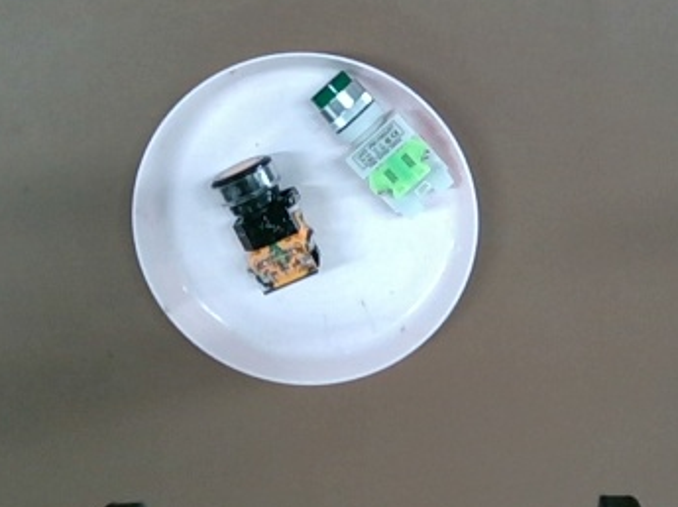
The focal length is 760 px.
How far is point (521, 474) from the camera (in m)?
0.477
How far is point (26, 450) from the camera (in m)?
0.452
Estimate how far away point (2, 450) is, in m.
0.451
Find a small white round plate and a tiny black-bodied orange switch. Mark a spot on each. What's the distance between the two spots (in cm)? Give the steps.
Small white round plate: at (193, 309), depth ≈ 43.0 cm
Tiny black-bodied orange switch: at (266, 226), depth ≈ 39.6 cm
Gap in the image plane ≈ 6.7 cm
Depth gap = 43.0 − 39.6 = 3.4 cm
Distance = √(gap in the image plane² + depth gap²) = √(6.7² + 3.4²) = 7.5 cm
